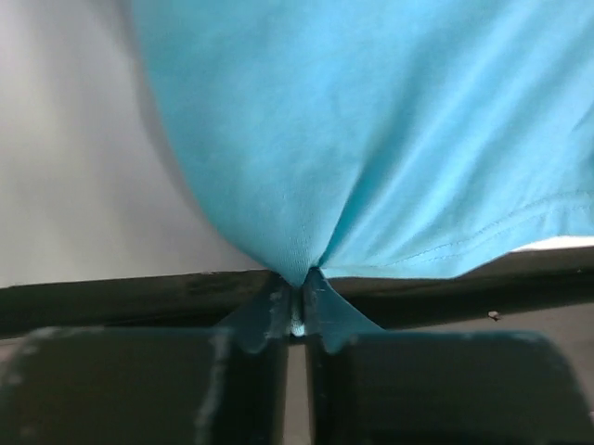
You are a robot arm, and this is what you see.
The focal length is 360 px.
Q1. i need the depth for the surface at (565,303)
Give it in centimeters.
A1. 19.8 centimeters or so.

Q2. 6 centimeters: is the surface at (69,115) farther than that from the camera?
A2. Yes.

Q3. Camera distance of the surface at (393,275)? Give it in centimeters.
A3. 14.5 centimeters or so.

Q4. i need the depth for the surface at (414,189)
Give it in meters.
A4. Around 0.123 meters.

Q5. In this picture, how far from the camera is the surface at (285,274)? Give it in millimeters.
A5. 119 millimeters from the camera.

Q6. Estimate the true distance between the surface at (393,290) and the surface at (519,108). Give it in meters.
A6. About 0.089 meters.

